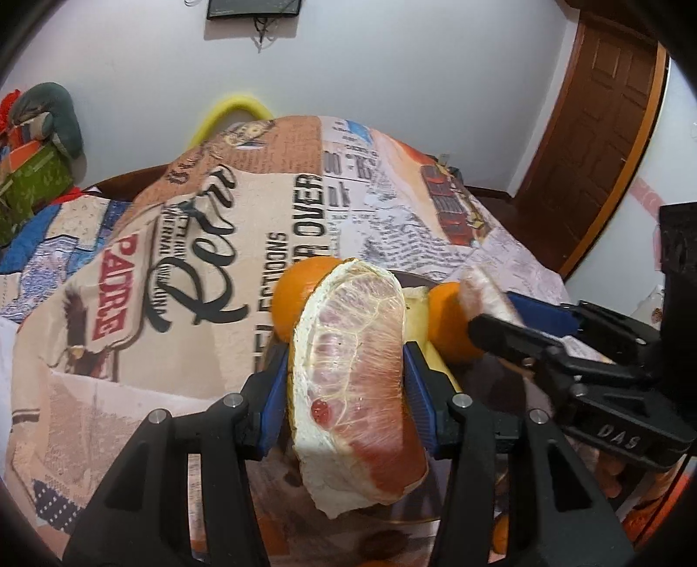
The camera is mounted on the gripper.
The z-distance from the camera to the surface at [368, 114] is 122cm.
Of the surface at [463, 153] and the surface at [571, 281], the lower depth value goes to the surface at [571, 281].
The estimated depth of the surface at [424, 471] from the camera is 9cm.
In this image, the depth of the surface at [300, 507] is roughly 11cm.
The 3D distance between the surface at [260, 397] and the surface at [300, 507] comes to 9cm.
